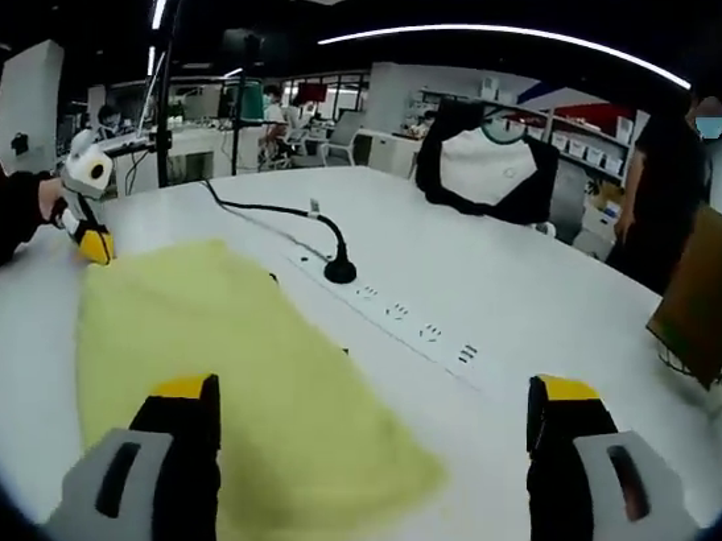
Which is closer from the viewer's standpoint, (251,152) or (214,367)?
(214,367)

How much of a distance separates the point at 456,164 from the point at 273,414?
85.9 cm

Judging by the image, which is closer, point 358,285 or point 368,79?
point 358,285

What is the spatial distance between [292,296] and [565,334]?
328mm

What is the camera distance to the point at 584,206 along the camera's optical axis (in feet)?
4.309

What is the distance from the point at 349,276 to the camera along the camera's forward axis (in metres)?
0.315

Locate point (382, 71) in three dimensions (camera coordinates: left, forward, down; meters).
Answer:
(-0.427, 5.132, -4.476)

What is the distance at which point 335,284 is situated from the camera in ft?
1.022

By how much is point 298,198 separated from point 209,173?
5.886 feet

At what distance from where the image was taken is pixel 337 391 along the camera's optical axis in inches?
7.03

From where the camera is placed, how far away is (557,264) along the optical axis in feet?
1.530

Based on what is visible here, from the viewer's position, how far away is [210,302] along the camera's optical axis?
0.238 meters

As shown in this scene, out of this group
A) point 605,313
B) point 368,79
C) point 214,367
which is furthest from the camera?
point 368,79

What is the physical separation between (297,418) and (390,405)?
2.68 inches

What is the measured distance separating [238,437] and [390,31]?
4.823m

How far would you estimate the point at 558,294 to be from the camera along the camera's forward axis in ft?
1.172

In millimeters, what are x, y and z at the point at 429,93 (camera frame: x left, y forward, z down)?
(-1343, 4634, -3538)

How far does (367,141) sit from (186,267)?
3.454m

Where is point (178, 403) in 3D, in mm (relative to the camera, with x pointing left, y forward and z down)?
(66, 76, 49)

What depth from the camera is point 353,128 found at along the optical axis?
91.16 inches

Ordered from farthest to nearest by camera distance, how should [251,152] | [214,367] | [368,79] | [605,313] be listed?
[368,79] → [251,152] → [605,313] → [214,367]

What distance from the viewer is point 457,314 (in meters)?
0.292
